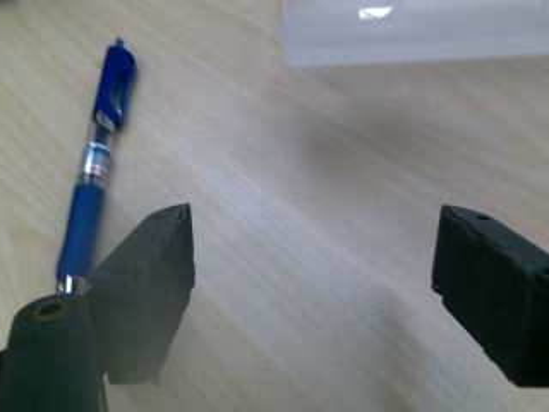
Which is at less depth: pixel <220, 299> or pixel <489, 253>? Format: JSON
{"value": "pixel <489, 253>"}

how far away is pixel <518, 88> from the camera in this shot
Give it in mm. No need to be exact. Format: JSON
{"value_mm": 172}

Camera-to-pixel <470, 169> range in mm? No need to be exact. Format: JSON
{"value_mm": 152}

